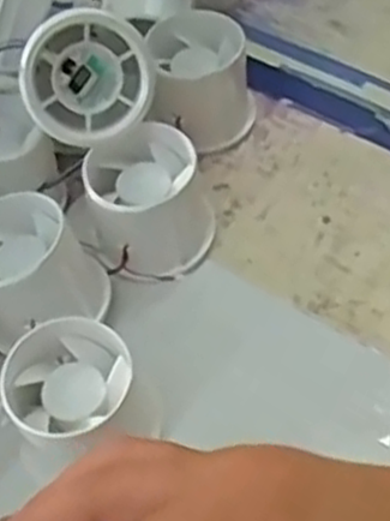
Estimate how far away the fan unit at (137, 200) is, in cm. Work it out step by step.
Opposite edges: (147, 121), (147, 280)
Physical size ~ 7.2 cm
Size in pixels = 280 - 121 = 159 px
Focal length ~ 900 px
Distance from the camera = focal length * physical size / size in pixels = 900 * 7.2 / 159 = 40.8 cm
